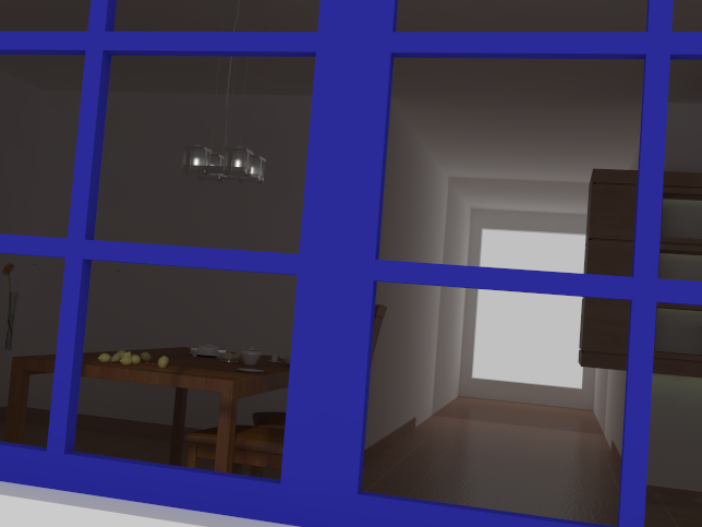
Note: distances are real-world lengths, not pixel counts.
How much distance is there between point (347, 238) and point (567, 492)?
17.0 ft

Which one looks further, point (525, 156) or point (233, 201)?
point (525, 156)

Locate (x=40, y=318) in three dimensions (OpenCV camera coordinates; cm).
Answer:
(-232, 41, 710)

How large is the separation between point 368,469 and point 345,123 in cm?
516

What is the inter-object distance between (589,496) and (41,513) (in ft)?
17.1

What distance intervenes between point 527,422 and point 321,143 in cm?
928

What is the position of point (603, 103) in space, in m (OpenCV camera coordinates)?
(1.64, -1.05, 6.43)

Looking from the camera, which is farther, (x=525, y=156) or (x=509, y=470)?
(x=525, y=156)

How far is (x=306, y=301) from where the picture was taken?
1.43 m

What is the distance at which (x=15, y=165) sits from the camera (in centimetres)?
690

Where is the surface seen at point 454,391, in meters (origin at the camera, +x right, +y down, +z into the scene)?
(1.29, 1.60, 12.39)

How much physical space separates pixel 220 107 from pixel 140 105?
25.1 inches

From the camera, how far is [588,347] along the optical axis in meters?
5.95

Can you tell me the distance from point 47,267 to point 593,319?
3917 millimetres

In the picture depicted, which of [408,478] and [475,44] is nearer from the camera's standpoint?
[475,44]

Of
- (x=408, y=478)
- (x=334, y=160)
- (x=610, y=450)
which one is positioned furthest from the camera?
(x=610, y=450)

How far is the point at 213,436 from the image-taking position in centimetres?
378

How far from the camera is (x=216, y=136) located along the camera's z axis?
22.7ft

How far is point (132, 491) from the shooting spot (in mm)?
1464

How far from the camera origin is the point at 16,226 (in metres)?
6.98

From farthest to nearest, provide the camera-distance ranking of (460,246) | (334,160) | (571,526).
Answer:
(460,246)
(334,160)
(571,526)

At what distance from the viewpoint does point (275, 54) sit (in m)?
1.48

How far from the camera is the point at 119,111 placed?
7.08m
